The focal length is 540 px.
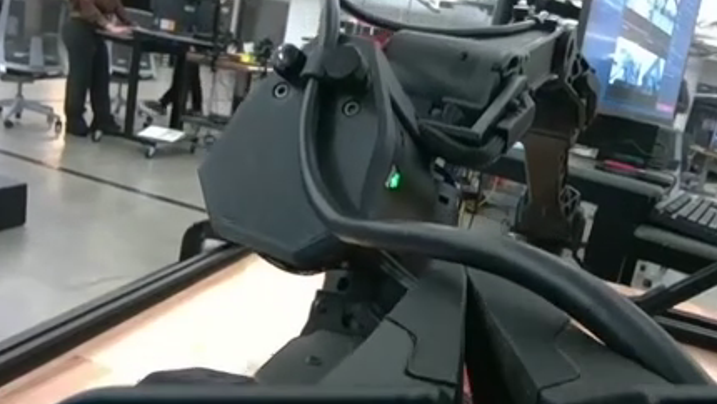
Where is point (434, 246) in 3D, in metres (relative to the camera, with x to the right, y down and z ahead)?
(0.014, 0.008, 0.096)

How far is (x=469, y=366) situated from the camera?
0.09 meters

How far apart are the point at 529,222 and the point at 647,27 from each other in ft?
2.31

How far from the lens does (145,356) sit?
480 mm

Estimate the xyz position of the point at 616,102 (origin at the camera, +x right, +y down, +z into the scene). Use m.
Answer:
(0.540, -0.207, 1.074)

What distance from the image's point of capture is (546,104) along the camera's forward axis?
1.437 ft

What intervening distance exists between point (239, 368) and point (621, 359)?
0.46 metres

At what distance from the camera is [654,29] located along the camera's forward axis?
112.9 cm

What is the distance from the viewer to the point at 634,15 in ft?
3.42

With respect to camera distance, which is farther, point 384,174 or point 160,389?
point 384,174

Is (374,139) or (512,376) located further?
(374,139)

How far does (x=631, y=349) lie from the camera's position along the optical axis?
0.217 ft

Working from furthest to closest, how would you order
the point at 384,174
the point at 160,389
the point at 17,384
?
1. the point at 17,384
2. the point at 384,174
3. the point at 160,389

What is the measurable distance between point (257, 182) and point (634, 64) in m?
1.14

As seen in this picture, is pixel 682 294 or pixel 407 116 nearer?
pixel 407 116

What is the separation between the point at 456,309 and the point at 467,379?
0.02m

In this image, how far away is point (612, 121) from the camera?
115.5 centimetres

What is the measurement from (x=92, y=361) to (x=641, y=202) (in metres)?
0.89

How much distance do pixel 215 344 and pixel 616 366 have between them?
0.49 metres

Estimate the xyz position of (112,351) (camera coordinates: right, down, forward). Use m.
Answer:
(-0.206, 0.125, 0.481)

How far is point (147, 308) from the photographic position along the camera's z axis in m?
0.54

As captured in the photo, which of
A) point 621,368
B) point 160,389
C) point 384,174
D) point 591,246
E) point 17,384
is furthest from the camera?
point 591,246

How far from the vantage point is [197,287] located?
1.984 ft
